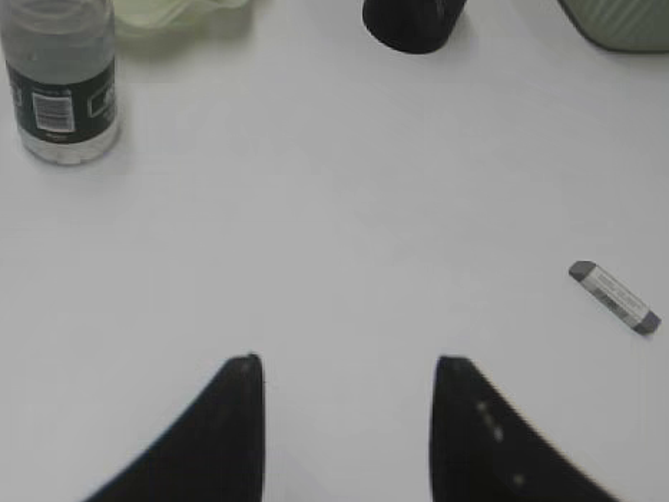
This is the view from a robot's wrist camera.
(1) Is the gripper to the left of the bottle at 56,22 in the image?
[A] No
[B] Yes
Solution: [A]
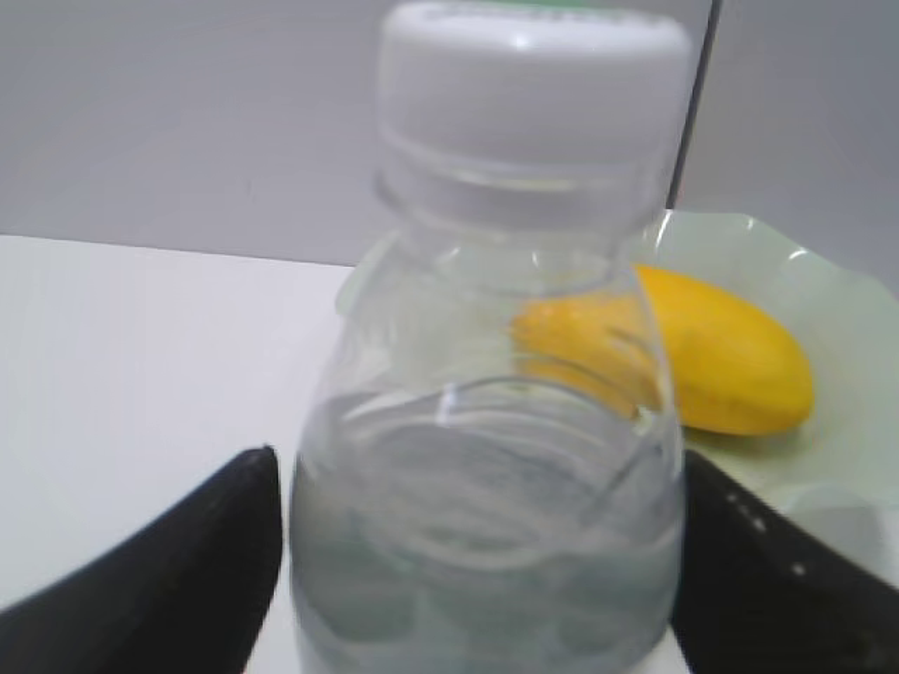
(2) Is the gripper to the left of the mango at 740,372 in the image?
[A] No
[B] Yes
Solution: [B]
